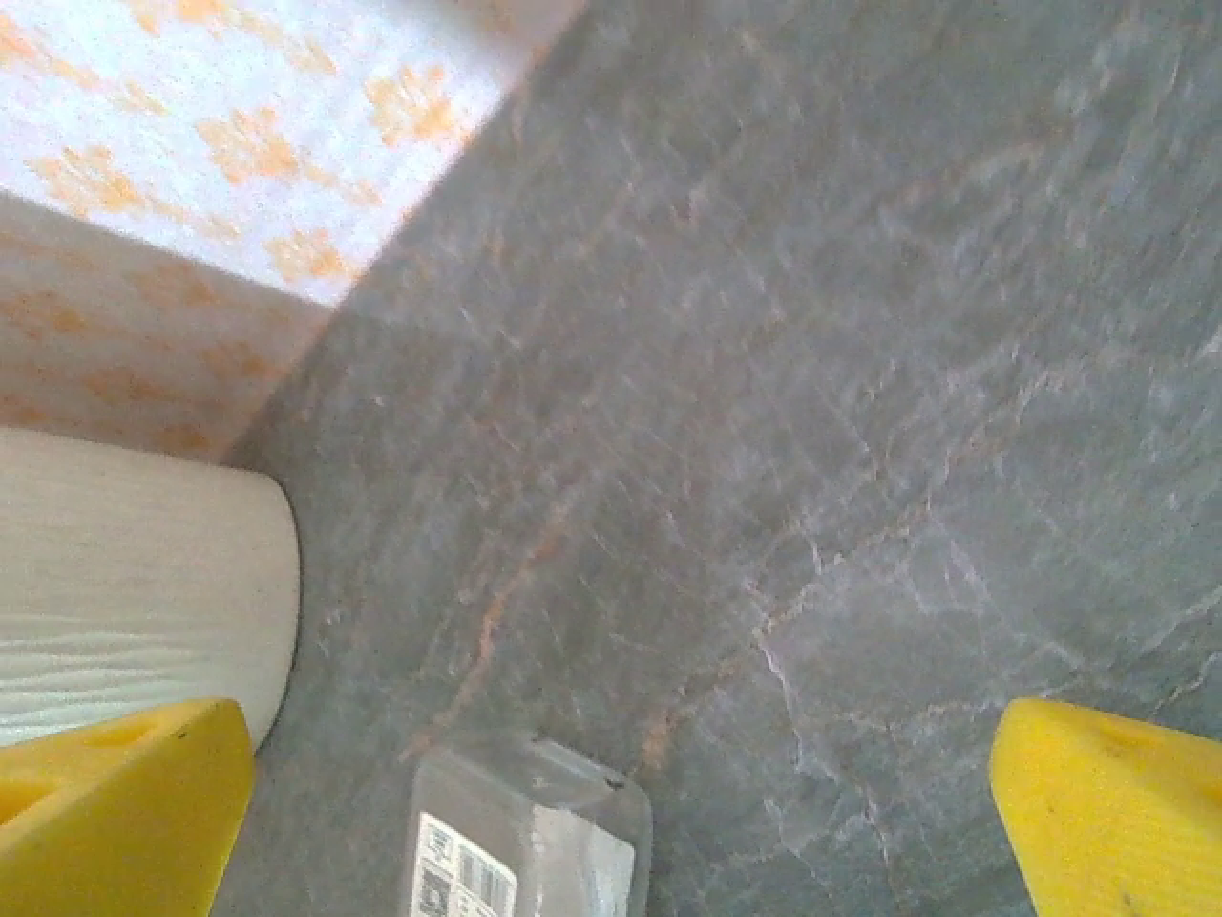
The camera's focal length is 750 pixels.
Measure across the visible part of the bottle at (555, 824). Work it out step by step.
Actual size ~ 9.3 cm
Opposite edges: (409, 824), (650, 824)
Size in the image = 650 - 409 = 241 px
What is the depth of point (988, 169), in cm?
21.3
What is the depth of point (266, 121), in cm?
40.6
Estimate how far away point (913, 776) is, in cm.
20.4
